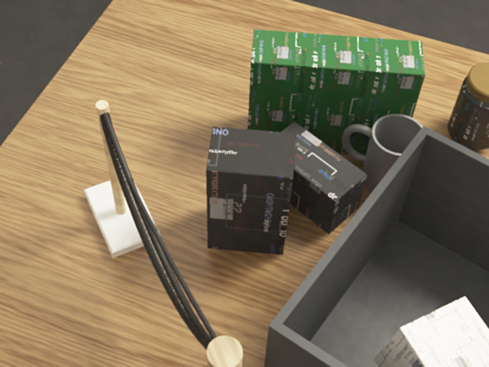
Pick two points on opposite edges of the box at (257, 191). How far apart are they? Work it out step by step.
Actual size ~ 9.3 cm
Endpoints: (206, 187), (291, 194)
Apparent size = sqrt((291 - 206)**2 + (194 - 187)**2) = 85 px
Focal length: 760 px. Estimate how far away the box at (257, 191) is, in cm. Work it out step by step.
Depth = focal length * actual size / apparent size = 760 * 9.3 / 85 = 83.2 cm
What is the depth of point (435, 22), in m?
2.15
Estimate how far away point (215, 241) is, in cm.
91.5
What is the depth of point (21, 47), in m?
2.04
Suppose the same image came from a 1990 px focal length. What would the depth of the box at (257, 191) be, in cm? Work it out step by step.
Depth = focal length * actual size / apparent size = 1990 * 9.3 / 85 = 217.7 cm
